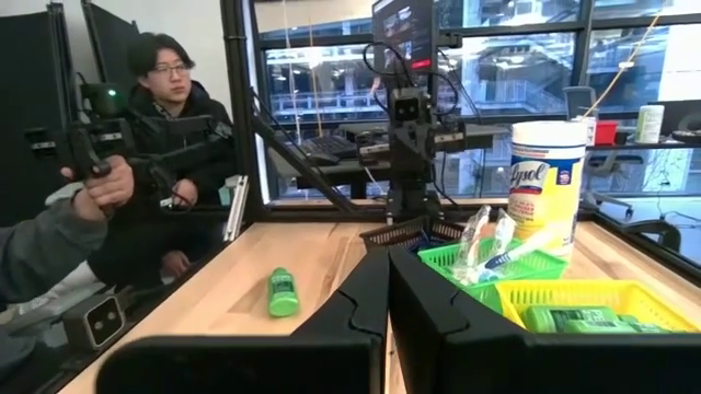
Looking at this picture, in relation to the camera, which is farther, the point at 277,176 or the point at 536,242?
the point at 277,176

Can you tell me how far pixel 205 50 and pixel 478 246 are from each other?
3204 millimetres

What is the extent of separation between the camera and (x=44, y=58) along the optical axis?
7.944 ft

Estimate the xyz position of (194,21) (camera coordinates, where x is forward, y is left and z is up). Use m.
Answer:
(2.963, 1.374, 1.489)

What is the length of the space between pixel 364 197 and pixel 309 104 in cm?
262.4

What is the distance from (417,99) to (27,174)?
289.5cm

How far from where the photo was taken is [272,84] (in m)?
3.633

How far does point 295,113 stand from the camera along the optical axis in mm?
3647

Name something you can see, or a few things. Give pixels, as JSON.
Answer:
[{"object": "person", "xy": [167, 101]}]

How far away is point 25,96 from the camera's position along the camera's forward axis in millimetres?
2398

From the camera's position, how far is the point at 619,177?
3470mm

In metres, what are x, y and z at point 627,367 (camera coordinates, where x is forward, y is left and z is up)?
(0.035, -0.027, -0.017)

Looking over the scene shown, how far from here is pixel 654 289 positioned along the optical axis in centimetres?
48.0

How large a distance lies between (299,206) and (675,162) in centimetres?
405.4

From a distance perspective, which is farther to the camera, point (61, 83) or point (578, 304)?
point (61, 83)

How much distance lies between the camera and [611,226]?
69.5cm

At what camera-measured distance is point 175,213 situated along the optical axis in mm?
894

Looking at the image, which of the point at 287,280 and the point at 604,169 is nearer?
the point at 287,280
